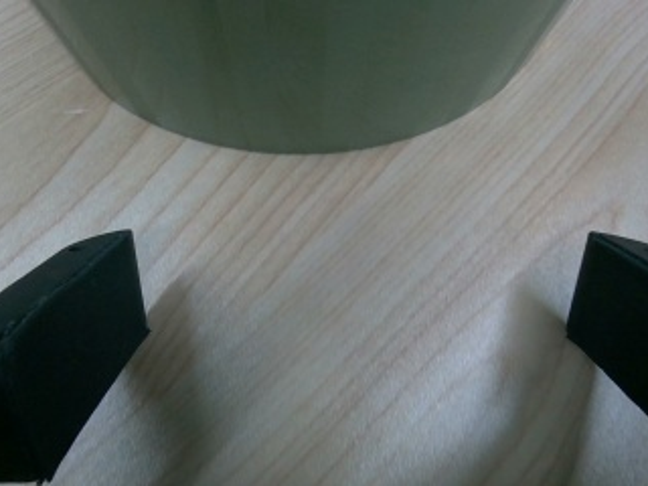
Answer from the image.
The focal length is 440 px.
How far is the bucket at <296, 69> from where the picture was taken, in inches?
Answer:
3.5
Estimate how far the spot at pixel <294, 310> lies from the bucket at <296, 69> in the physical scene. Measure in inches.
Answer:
2.0
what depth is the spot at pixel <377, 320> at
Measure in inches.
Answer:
3.8
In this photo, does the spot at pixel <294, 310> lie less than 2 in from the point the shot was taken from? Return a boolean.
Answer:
False
